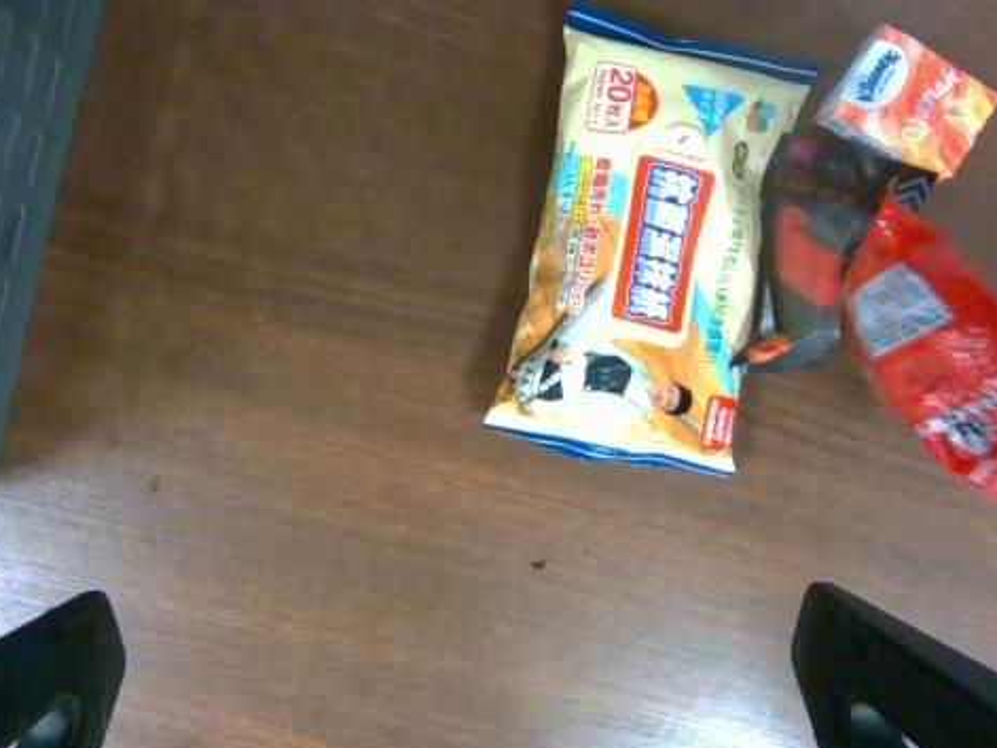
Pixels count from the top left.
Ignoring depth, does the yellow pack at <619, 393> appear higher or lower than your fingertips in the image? higher
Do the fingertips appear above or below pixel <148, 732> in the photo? above
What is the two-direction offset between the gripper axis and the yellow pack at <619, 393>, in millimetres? right by 79 millimetres, down by 86 millimetres
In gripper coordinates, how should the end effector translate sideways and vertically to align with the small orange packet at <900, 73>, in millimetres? right by 214 millimetres, up by 62 millimetres
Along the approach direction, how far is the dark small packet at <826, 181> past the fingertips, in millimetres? 300 millimetres
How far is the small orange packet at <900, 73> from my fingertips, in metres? 0.37 metres
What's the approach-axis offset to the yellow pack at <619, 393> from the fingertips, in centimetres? 24 centimetres
